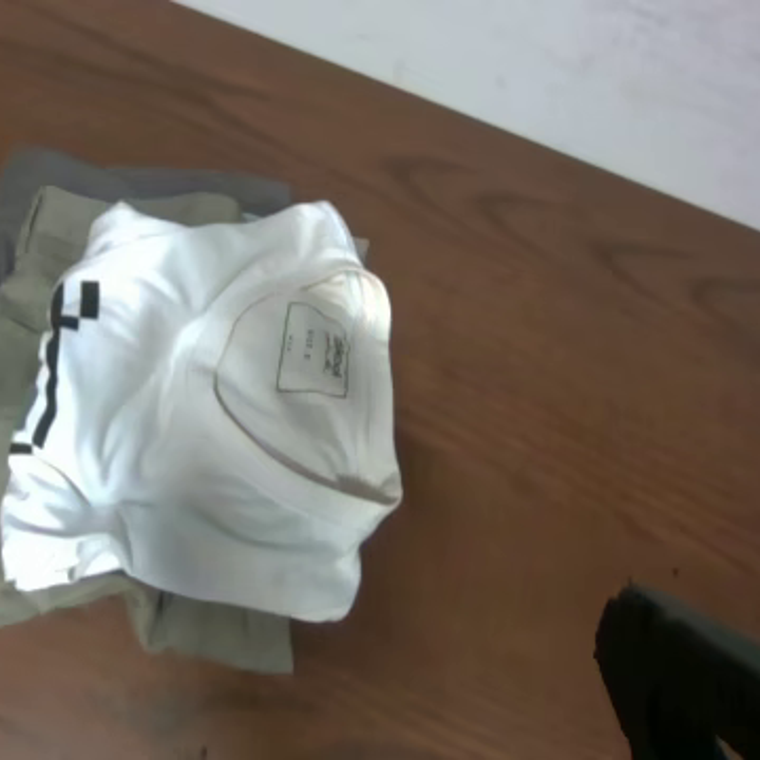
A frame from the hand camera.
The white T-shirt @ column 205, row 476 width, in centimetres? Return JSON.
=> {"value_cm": 18.9}
